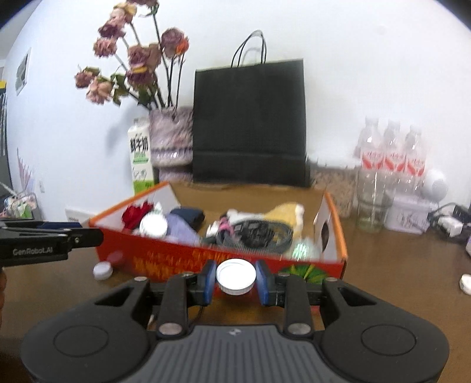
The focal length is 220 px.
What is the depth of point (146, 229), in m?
0.283
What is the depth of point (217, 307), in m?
0.219
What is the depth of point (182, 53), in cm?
31.3
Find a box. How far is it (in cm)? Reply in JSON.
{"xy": [157, 259], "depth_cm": 23.3}
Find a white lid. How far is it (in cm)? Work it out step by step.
Pixel: (236, 275)
Opposite edges: (236, 258), (236, 295)
Size in the image = 295 - 258 = 37 px
Physical size ≈ 2.3 cm
Depth = focal length · physical size / size in the image = 220 · 2.3 / 37 = 13.7 cm
